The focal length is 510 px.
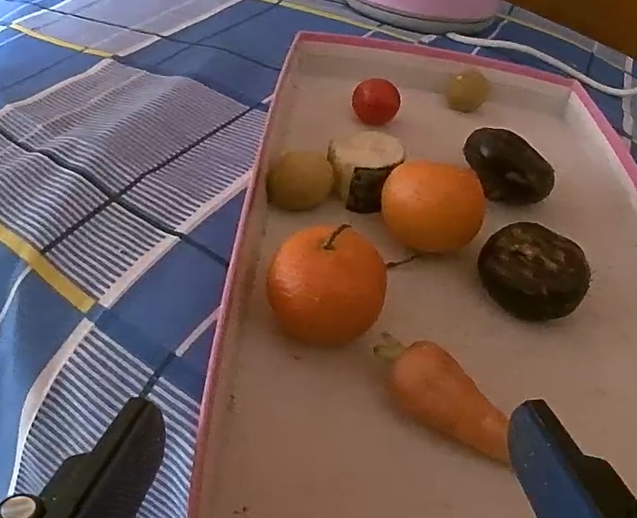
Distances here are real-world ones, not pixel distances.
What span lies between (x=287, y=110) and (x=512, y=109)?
0.150 metres

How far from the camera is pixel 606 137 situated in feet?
0.836

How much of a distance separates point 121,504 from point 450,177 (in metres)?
0.161

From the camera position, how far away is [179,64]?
31.8cm

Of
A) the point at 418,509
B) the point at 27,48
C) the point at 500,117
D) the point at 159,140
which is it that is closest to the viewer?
the point at 418,509

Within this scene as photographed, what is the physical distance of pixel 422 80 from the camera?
30.4 cm

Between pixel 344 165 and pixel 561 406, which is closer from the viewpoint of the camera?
pixel 561 406

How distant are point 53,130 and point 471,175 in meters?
0.222

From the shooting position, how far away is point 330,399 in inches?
6.32

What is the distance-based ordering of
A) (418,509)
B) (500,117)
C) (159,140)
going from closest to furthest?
(418,509), (159,140), (500,117)

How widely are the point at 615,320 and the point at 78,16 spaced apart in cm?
47.6

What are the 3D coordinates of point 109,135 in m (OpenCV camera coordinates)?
(-0.113, -0.067, 0.252)

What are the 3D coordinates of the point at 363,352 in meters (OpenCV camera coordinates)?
(0.016, 0.032, 0.174)

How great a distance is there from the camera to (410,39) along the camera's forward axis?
0.374 m

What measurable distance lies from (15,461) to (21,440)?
0.011 metres

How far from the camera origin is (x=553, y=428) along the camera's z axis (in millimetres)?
91

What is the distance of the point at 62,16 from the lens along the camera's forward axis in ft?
1.285

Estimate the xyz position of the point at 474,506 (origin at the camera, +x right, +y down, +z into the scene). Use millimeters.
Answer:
(48, 76, 138)

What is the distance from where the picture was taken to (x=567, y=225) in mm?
232

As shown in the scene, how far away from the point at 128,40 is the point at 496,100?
0.900 ft

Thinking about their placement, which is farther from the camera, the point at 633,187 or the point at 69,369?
the point at 633,187

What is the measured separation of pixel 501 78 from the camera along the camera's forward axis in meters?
0.299

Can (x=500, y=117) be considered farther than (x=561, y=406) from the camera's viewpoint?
Yes
